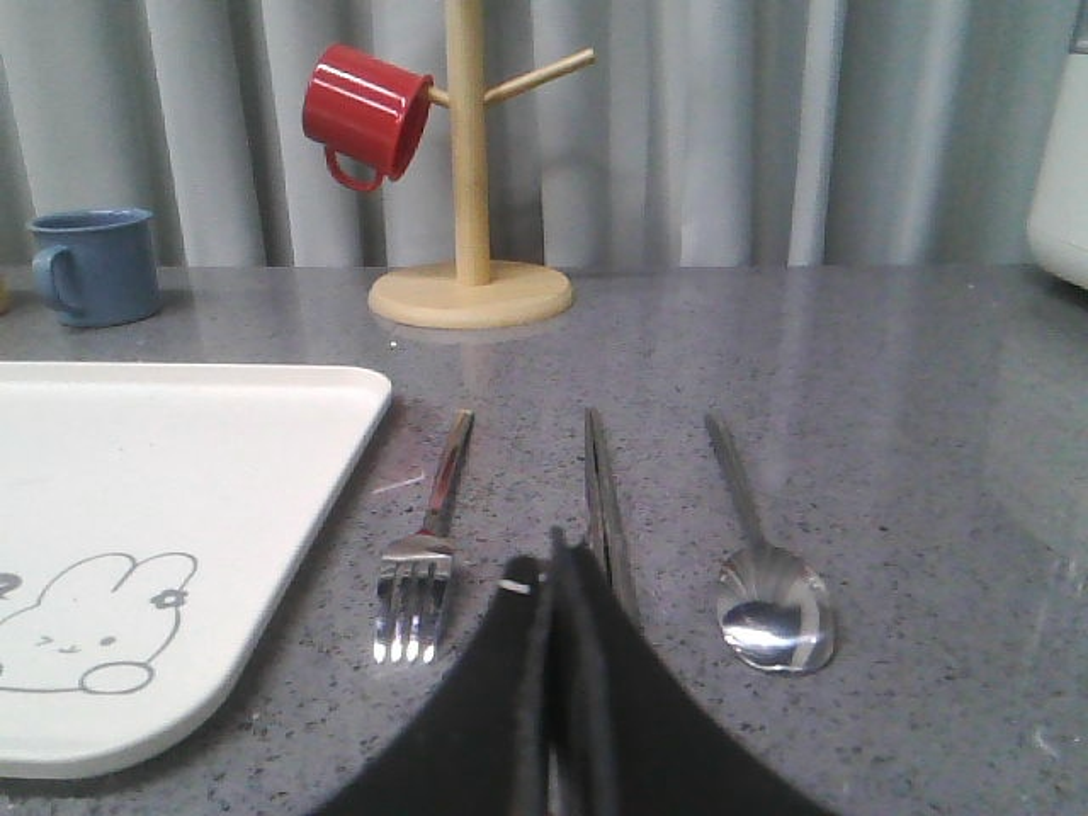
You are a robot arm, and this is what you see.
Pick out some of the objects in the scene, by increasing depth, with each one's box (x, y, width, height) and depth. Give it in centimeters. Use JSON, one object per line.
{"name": "metal spoon", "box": [706, 415, 129, 258], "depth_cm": 27.0}
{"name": "metal fork", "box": [374, 410, 100, 253], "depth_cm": 28.6}
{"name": "white tray", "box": [0, 362, 391, 417], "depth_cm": 32.9}
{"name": "red mug", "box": [303, 44, 131, 148], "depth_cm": 54.2}
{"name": "blue mug", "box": [29, 209, 133, 119], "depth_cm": 55.1}
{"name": "wooden mug rack", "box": [369, 0, 226, 328], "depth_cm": 59.8}

